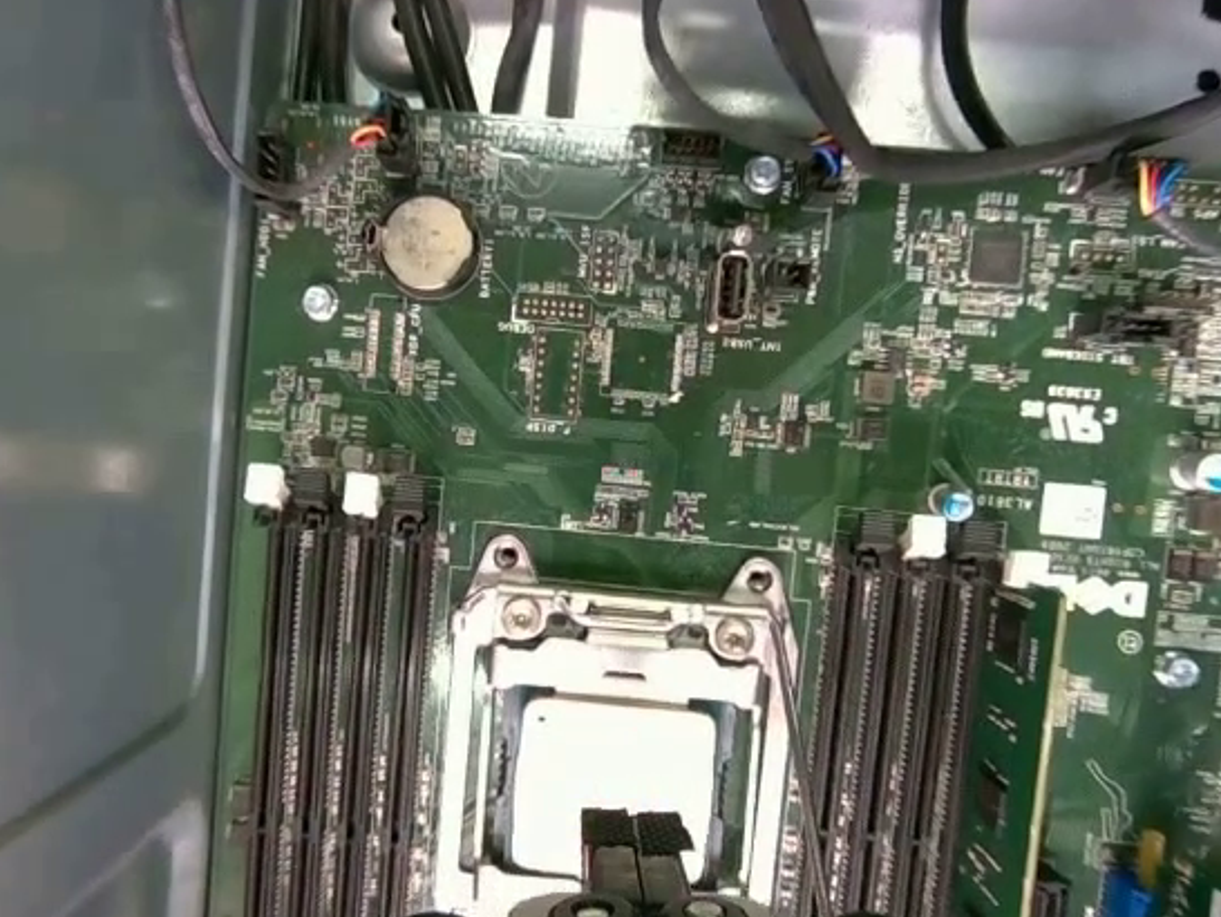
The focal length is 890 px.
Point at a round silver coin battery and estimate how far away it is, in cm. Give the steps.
Location: (426, 244)
Edges: (393, 210), (458, 275)
Size in the image = sqrt((458 - 393)**2 + (275 - 210)**2) = 92 px
Real size ~ 2.0 cm
Depth = focal length * real size / size in the image = 890 * 2.0 / 92 = 19.3 cm
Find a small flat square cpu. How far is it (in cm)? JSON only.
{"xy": [611, 761], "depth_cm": 19.0}
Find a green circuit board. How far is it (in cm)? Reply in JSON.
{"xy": [587, 367], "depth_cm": 19.5}
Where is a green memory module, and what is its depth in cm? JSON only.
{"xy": [1011, 752], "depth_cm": 17.2}
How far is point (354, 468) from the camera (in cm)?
19.6
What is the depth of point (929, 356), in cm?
19.2
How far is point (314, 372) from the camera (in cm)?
19.8
